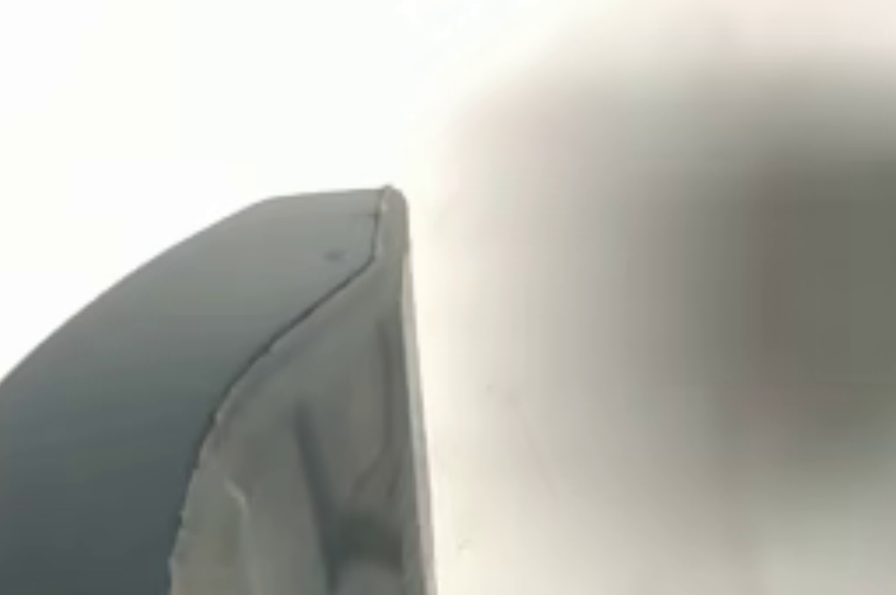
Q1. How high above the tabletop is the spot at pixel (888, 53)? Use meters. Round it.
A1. 0.00 metres

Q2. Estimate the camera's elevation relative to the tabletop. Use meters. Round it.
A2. 0.27 metres

